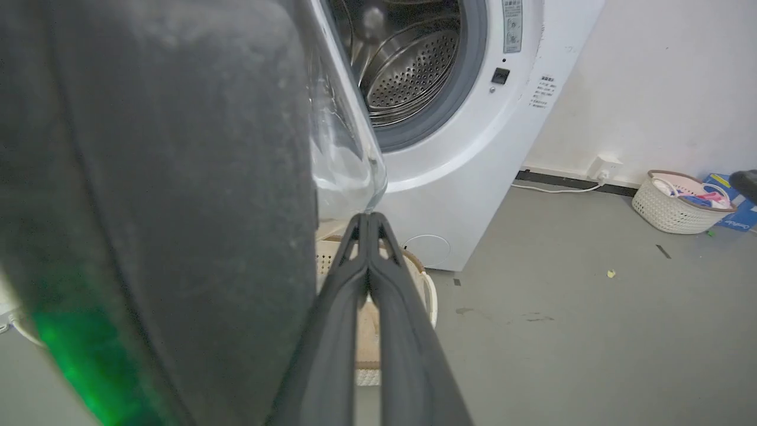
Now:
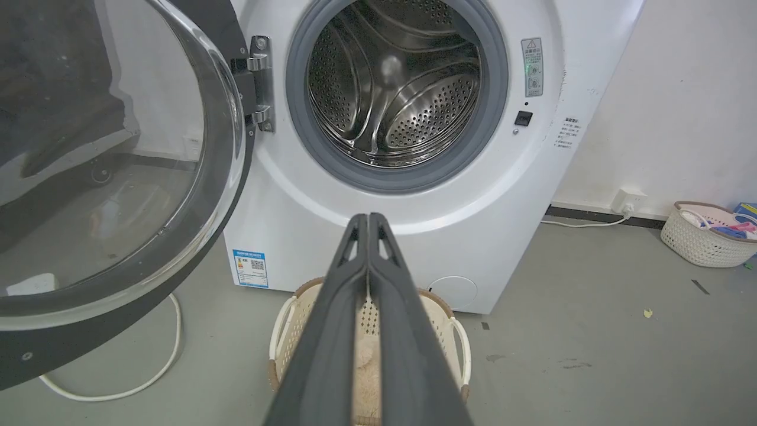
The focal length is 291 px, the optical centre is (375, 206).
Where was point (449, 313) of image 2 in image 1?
[421, 269]
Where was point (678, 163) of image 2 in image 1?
[655, 132]
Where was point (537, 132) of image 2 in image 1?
[514, 90]
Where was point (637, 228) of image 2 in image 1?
[609, 195]
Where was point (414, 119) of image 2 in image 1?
[396, 78]
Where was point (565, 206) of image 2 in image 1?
[543, 172]
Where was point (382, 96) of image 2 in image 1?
[364, 51]
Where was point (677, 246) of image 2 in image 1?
[646, 213]
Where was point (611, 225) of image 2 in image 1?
[586, 191]
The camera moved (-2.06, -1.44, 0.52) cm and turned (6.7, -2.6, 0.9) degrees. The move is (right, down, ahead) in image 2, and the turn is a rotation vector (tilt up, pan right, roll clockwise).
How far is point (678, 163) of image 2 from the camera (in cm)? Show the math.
Same point in image 1: (655, 132)
Lens distortion: too large to triangulate
Estimated depth: about 100.9 cm
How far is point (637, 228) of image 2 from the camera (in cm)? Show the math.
Same point in image 1: (609, 195)
Lens distortion: too large to triangulate
Estimated depth: about 114.4 cm
